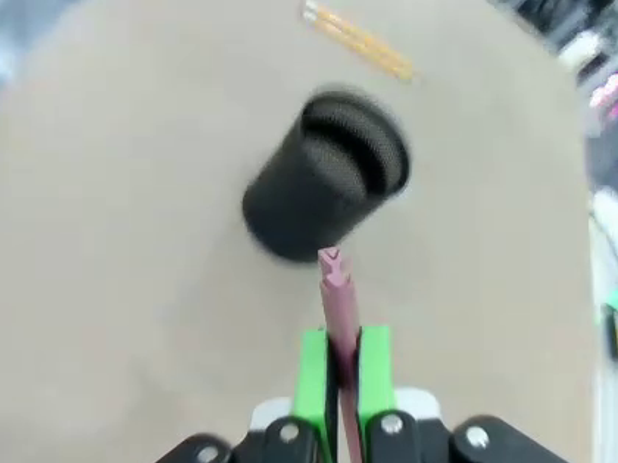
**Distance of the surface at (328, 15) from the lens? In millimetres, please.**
533 millimetres

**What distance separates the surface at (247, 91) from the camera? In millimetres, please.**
441 millimetres

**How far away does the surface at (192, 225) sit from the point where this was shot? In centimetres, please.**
37 centimetres

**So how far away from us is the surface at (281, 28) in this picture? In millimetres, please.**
494 millimetres

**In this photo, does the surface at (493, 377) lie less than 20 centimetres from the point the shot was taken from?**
no

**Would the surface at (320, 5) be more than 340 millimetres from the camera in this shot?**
yes

